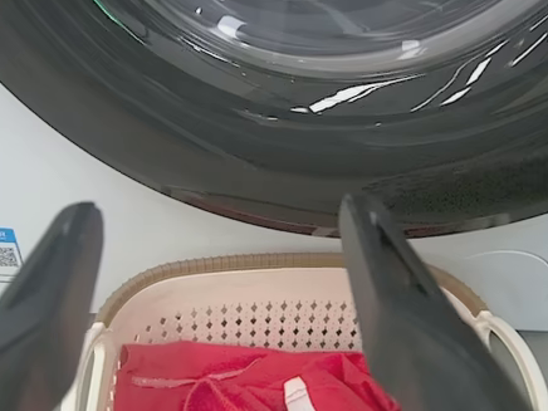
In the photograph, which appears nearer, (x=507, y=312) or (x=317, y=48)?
(x=317, y=48)

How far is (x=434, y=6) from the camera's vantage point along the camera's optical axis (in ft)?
1.167

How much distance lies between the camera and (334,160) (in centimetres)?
37.9

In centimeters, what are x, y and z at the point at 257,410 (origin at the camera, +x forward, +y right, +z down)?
(43.3, -1.2, 13.5)

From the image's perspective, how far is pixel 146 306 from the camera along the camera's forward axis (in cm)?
46.4

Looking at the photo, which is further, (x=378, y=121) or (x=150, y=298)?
(x=150, y=298)

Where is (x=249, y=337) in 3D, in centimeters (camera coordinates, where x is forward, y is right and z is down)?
(51.4, -2.0, 10.5)

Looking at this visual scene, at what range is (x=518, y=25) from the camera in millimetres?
338

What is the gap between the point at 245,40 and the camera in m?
0.361

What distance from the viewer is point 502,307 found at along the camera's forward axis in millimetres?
555

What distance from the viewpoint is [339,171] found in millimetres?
383

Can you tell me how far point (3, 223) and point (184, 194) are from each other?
0.171 meters

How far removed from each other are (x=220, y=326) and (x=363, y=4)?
27.5 cm

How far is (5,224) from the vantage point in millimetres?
469

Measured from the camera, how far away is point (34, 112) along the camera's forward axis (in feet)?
1.211

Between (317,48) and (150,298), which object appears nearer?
(317,48)

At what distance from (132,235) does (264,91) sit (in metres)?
0.181

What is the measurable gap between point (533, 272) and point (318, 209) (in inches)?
9.17

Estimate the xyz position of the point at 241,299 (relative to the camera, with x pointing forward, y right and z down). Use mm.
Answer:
(489, -25, 72)

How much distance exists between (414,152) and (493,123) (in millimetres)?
48

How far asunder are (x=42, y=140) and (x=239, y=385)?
0.220 meters
